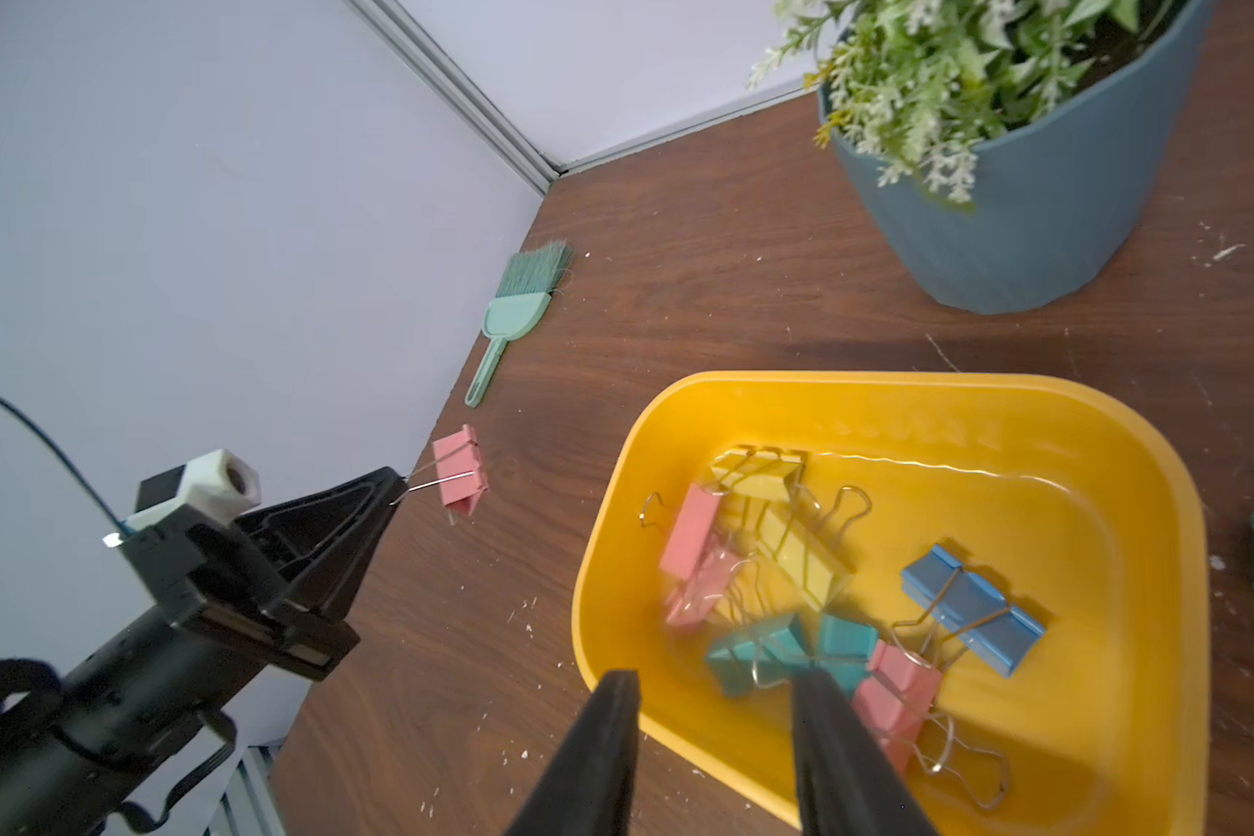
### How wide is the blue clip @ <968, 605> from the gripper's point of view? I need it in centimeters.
2.8 cm

